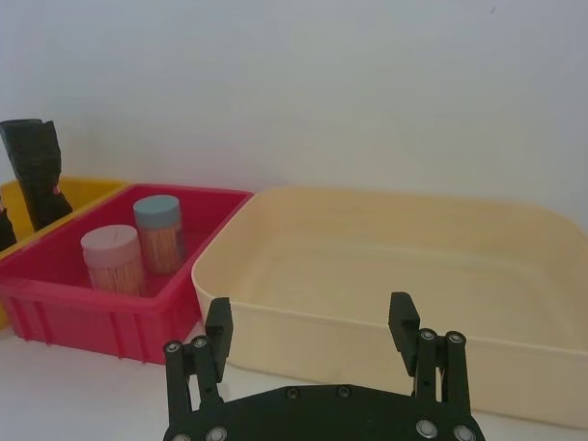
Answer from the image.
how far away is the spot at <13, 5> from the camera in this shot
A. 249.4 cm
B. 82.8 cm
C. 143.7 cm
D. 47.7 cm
D
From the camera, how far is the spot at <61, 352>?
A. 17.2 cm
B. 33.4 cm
B
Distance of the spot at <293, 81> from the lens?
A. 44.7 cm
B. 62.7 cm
A
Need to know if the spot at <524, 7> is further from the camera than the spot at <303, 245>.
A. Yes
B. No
B
